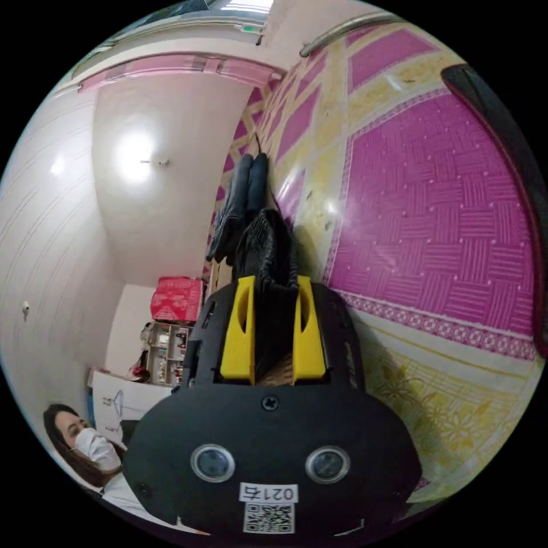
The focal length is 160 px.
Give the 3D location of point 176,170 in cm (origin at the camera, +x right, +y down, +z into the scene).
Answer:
(-130.2, -140.3, 157.9)

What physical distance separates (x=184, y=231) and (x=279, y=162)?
8.595 feet

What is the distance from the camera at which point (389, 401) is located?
78mm

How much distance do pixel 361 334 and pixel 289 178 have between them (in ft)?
1.01

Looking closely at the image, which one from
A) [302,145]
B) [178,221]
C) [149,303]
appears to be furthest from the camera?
[149,303]

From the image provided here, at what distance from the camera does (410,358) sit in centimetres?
7.6

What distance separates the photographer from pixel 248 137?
4.438ft

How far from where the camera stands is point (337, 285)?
0.504 feet

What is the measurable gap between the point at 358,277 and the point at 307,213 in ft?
0.42

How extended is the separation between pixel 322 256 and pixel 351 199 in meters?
0.07

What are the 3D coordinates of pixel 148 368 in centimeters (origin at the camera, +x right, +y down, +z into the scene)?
(-256.5, 179.0, 231.3)

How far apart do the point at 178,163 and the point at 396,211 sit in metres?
2.39

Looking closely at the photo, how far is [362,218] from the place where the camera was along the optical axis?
12.9 cm

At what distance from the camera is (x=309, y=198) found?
215mm

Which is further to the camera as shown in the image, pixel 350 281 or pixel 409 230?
pixel 350 281

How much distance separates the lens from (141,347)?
253.0 centimetres

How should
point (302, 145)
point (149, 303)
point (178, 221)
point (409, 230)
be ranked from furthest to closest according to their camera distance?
point (149, 303)
point (178, 221)
point (302, 145)
point (409, 230)

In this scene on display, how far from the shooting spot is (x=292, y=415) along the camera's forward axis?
0.134 ft

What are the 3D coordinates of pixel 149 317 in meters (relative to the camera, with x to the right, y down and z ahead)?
(-2.891, 0.867, 2.942)

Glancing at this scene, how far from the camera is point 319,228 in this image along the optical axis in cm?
18.9

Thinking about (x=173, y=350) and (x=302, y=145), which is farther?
(x=173, y=350)

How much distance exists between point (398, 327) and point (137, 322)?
168.86 inches

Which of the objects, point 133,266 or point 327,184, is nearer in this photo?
point 327,184
